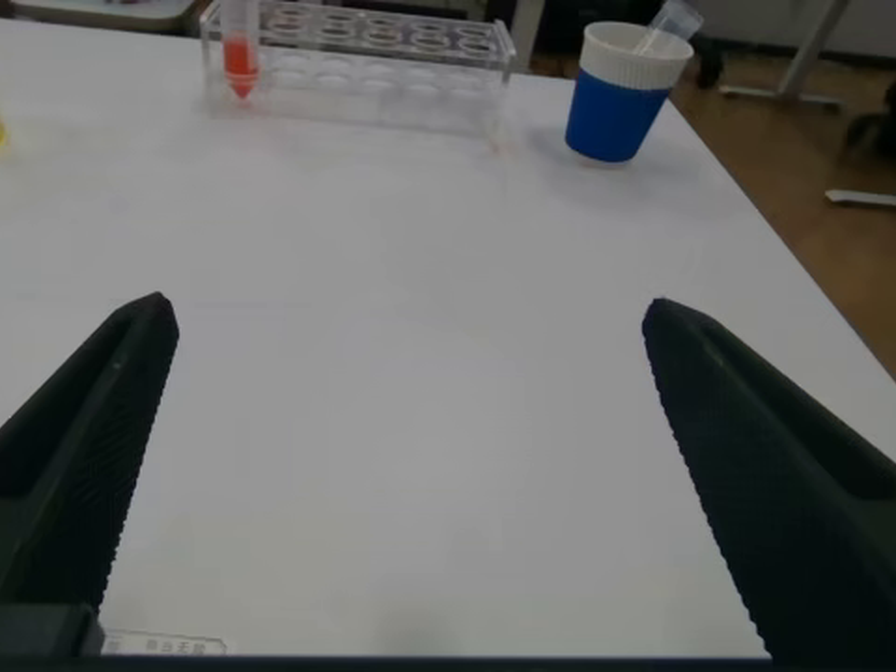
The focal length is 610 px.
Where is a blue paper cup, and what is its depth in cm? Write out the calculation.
Location: (624, 81)
Endpoints: (575, 84), (663, 101)
Span in the image = √((663 - 575)² + (101 - 84)²) = 90 px
Actual span ≈ 6.5 cm
Distance = focal length · actual span / span in the image = 610 · 6.5 / 90 = 44.1 cm
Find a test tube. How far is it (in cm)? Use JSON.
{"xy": [243, 64], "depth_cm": 47.2}
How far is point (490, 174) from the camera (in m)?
0.467
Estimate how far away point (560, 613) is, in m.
0.228
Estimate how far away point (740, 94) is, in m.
2.721
